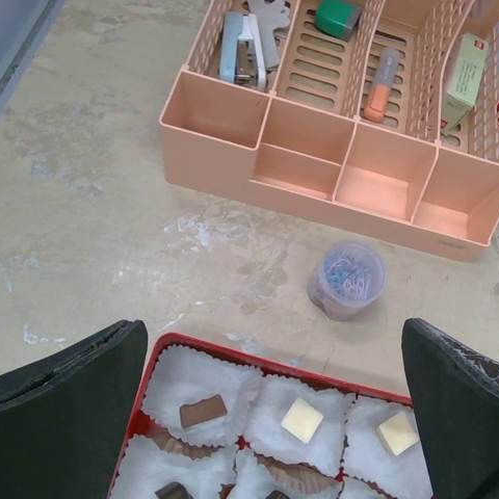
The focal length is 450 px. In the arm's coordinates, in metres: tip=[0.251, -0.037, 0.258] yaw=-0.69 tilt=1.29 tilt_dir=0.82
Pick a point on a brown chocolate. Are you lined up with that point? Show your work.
Brown chocolate: at (205, 411)
Where the gripper would land if lowered vertically: (229, 409)
Offset right in the image ~ -0.019 m
Offset up in the image ~ -0.001 m
Image right, in the arm's axes = (cos(yaw), sin(yaw)) = (cos(-0.69), sin(-0.69)) = (0.771, -0.637)
Image up, in the arm's axes = (-sin(yaw), cos(yaw)) = (0.637, 0.771)
Move = offset right * image right + offset up * image up = -0.019 * (0.771, -0.637) + (-0.001) * (0.637, 0.771) = (-0.015, 0.011) m
Target = tip + move = (0.251, -0.037) + (-0.015, 0.011) = (0.236, -0.026) m
Length of the move = sqrt((-0.015)**2 + 0.011**2) = 0.019 m
Lined up (within 0.02 m)? 0.019 < 0.02, so yes
